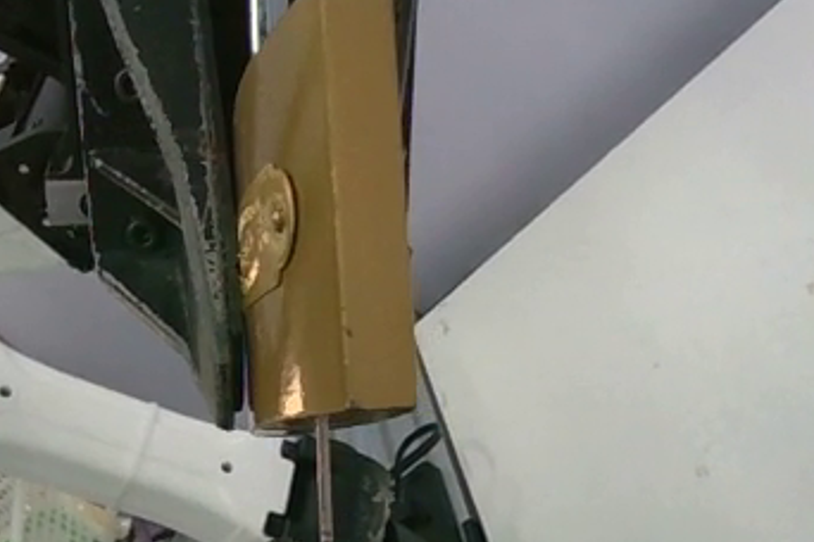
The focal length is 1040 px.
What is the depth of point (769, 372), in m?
0.569
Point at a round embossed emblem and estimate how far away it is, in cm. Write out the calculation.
Pixel: (267, 231)
Opposite edges: (266, 167), (266, 293)
Size in pixels = 293 - 167 = 126 px
Actual size: about 1.7 cm
Depth = focal length * actual size / size in pixels = 1040 * 1.7 / 126 = 14.0 cm
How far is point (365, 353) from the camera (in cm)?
11.9
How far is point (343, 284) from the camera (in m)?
0.119
